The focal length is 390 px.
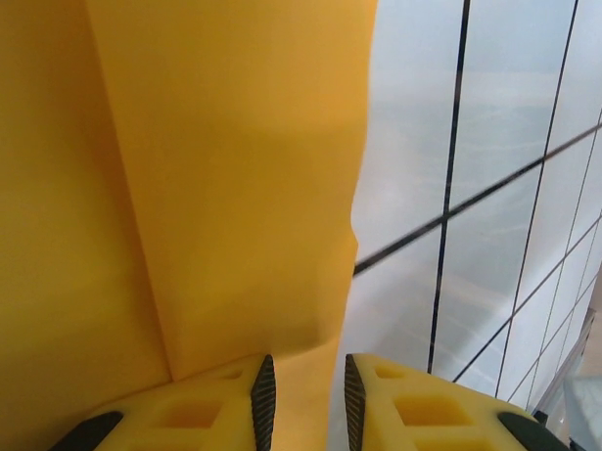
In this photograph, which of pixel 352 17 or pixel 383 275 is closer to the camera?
pixel 352 17

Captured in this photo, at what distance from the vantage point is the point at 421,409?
0.070 m

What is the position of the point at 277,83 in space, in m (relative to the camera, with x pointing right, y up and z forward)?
(-0.005, 0.028, 0.075)

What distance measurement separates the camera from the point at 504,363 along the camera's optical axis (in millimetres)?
259

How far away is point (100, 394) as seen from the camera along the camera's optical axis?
6.7cm

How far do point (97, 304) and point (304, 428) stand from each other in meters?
0.076

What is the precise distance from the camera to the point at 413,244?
0.420ft

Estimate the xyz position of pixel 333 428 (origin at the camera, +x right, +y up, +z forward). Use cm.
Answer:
(1.1, -6.7, 12.6)

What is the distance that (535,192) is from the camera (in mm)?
204

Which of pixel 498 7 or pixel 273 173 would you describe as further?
pixel 498 7

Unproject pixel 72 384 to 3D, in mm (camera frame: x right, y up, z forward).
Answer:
(-38, -26, 63)

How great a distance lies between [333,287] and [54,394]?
66 millimetres

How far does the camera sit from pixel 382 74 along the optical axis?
95 mm

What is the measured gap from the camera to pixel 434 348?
16.5 cm

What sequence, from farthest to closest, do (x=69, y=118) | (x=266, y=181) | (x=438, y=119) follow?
(x=438, y=119)
(x=266, y=181)
(x=69, y=118)

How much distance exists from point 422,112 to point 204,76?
0.069 metres

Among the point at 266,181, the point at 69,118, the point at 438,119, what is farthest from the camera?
the point at 438,119

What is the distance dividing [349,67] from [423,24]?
3.1cm

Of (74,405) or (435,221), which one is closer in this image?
(74,405)

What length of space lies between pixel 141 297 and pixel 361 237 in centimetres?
6.0

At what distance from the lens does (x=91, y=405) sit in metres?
0.066

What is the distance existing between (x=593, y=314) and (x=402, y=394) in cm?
62.6

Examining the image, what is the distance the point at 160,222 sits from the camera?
0.069 meters
